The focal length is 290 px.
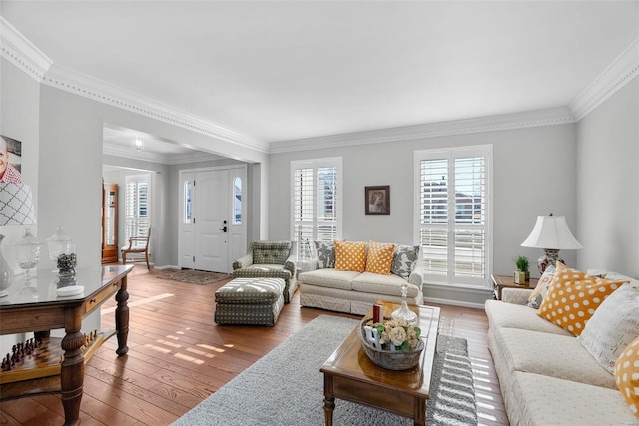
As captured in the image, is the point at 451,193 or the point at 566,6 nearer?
the point at 566,6

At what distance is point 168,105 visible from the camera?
141 inches

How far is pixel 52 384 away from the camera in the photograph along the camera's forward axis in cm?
190

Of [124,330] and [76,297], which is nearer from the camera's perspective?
[76,297]

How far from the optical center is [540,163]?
12.5ft

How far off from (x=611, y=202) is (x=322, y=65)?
3.06 metres

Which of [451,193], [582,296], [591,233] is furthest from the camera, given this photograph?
[451,193]

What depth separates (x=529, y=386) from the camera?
153 centimetres

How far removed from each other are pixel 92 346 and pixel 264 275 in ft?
7.73

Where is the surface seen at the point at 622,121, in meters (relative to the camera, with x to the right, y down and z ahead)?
(2.72, -0.83, 2.62)

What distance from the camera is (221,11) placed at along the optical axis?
1899 millimetres

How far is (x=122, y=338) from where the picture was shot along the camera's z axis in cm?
272

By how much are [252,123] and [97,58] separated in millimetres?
2035

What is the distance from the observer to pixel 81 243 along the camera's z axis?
113 inches

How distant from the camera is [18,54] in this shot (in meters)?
2.26

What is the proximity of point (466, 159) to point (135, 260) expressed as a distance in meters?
7.90

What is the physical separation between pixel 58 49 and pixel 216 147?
7.32 feet

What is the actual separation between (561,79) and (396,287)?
276 centimetres

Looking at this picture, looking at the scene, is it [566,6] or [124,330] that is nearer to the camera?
[566,6]

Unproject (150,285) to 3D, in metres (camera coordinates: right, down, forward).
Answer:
(-3.06, 1.32, 5.27)

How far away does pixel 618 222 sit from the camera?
2678 mm

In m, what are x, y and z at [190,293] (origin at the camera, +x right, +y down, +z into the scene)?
(-2.13, 1.33, 4.79)

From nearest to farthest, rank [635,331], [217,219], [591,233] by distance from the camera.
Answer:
1. [635,331]
2. [591,233]
3. [217,219]
